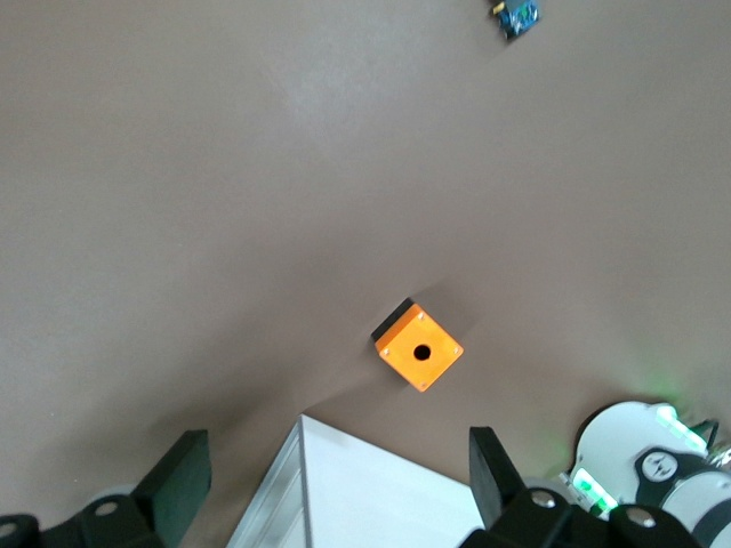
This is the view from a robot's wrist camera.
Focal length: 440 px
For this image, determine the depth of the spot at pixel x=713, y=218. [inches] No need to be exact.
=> 24 inches
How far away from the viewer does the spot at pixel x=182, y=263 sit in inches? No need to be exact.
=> 20 inches
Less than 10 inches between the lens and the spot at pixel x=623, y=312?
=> No
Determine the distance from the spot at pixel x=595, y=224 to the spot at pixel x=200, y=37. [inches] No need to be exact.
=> 21 inches
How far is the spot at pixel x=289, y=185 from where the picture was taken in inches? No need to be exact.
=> 20 inches
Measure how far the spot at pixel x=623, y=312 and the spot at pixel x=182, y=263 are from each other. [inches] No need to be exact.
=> 23 inches
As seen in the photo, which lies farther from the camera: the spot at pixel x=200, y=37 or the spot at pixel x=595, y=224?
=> The spot at pixel x=595, y=224
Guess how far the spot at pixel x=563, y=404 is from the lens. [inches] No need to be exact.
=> 25 inches
